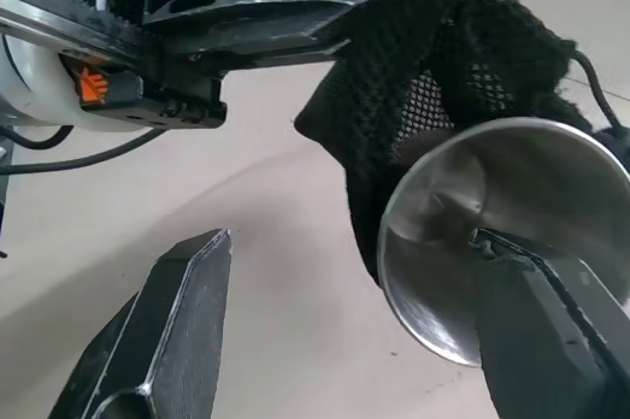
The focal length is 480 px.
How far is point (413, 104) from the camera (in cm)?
11.3
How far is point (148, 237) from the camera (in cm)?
30.3
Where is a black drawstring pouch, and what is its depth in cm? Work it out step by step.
Position in the image: (447, 39)
Edge pixels: (337, 160), (541, 22)
Size in the image = sqrt((541 - 337)^2 + (160 - 22)^2) = 246 px
True size: about 5.4 cm
Distance from the camera = focal length * true size / size in the image = 480 * 5.4 / 246 = 10.5 cm
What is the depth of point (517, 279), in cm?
7.6
